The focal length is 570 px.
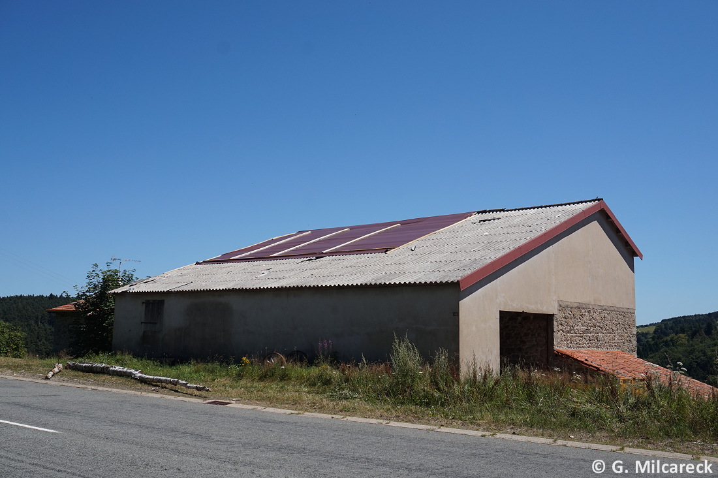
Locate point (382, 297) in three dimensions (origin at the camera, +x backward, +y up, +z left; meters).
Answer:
(-15.09, -1.55, -0.63)

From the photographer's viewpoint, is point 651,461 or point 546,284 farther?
point 546,284

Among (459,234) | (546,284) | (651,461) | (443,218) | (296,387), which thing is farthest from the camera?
(443,218)

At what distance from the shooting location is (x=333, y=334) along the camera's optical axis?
15906mm

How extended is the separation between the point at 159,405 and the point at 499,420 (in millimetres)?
6095

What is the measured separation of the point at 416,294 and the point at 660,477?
8.87m

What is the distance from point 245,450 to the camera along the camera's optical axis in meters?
6.59

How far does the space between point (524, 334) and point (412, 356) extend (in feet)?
24.3

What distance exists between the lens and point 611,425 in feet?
28.1

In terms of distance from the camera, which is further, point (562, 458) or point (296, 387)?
point (296, 387)

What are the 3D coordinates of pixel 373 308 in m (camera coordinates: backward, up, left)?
(-15.25, -1.86, -0.38)

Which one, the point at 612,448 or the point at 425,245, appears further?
the point at 425,245

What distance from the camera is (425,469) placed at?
5.91 meters

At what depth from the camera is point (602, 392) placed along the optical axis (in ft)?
32.2

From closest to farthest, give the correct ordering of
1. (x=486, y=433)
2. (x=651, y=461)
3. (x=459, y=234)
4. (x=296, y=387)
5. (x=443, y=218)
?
(x=651, y=461) → (x=486, y=433) → (x=296, y=387) → (x=459, y=234) → (x=443, y=218)

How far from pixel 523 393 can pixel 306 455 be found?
536 centimetres

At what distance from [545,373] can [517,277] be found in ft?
10.6

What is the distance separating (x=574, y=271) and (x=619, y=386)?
887cm

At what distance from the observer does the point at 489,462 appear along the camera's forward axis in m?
6.31

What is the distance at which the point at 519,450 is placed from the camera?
7.06 metres

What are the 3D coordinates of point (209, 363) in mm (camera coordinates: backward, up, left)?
(-16984, -3712, 4452)

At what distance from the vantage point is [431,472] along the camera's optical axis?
227 inches

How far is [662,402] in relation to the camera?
9.08 metres
